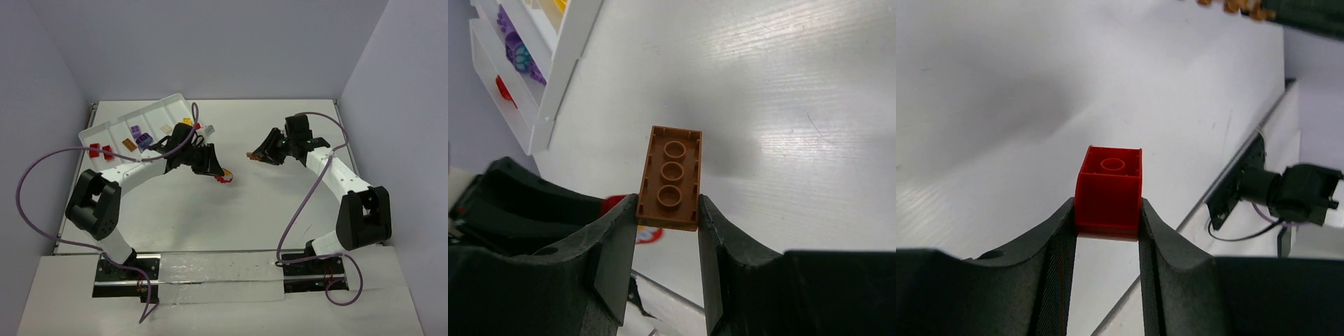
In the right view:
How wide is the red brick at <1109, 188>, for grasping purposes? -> Close to 30 mm.
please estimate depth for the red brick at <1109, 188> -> 126 mm or so.
